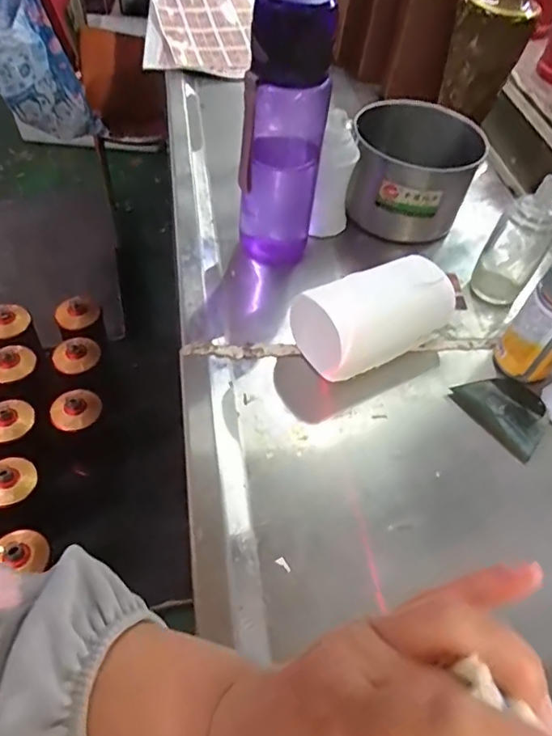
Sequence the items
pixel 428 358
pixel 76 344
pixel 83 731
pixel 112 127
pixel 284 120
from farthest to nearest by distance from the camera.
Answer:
pixel 112 127 → pixel 76 344 → pixel 428 358 → pixel 284 120 → pixel 83 731

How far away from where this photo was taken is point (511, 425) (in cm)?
47.0

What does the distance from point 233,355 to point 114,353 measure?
2.394 ft

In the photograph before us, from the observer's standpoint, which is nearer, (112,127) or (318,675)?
(318,675)

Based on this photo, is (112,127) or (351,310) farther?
(112,127)

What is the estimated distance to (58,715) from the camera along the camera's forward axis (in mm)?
223

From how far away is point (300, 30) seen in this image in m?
0.429

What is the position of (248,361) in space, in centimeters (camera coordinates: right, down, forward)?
(-2.5, -0.6, 49.7)

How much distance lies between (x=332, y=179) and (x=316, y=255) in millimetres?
77

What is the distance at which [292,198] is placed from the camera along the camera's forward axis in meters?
0.537

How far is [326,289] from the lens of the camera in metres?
0.480

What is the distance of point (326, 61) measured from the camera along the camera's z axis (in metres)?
0.456

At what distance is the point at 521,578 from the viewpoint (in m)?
0.189

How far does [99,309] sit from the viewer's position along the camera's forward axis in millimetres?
1065

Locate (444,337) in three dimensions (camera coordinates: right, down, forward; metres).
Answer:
(0.162, -0.028, 0.543)

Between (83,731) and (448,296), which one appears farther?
(448,296)

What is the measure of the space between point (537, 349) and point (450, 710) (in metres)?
0.395

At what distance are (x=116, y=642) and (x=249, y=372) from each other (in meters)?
0.269

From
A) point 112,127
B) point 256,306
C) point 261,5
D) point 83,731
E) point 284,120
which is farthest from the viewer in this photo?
point 112,127

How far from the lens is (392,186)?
58.1 cm

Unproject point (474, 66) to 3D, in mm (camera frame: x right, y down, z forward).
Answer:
(245, -371, 722)

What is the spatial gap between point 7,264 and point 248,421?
4.628ft

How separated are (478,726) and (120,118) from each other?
125.8cm
